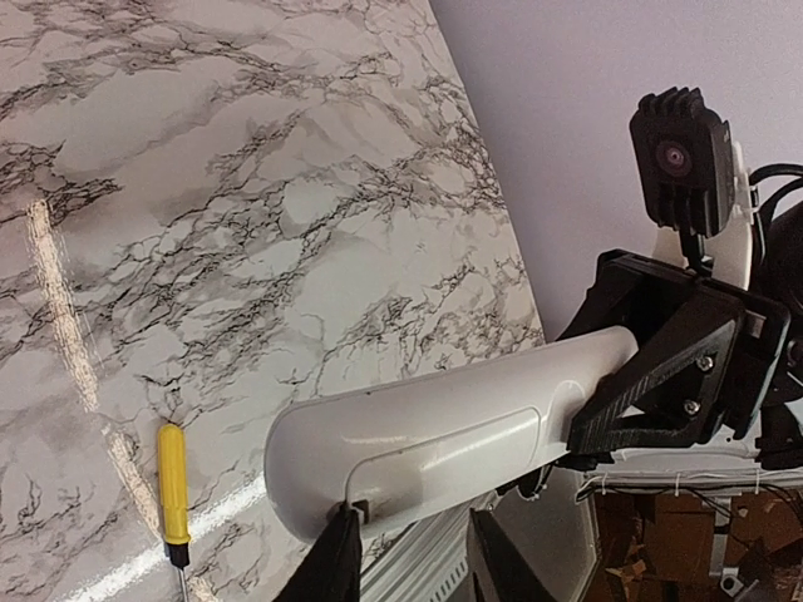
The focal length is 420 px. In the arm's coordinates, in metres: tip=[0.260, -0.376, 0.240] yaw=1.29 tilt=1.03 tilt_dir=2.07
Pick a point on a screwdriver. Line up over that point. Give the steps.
Screwdriver: at (171, 438)
Going straight down, the gripper lands at: (388, 523)
Error right in the picture ≈ 0.007 m, ignoring height (the point only appears left of the landing spot because of the viewpoint)
Error up in the picture ≈ 0.006 m
Picture right, in the arm's axes = (cos(yaw), sin(yaw)) = (cos(1.29), sin(1.29)) = (0.277, 0.961)
Picture up, in the arm's axes = (-sin(yaw), cos(yaw)) = (-0.961, 0.277)
Move = error right × picture right + error up × picture up = 0.007 × (0.277, 0.961) + 0.006 × (-0.961, 0.277) = (-0.004, 0.008) m
Target = tip + move = (0.260, -0.376) + (-0.004, 0.008) = (0.256, -0.368) m
Length of the move = √((-0.004)² + 0.008²) = 0.009 m
Lined up already (within 0.02 m)? 0.009 < 0.02, so yes
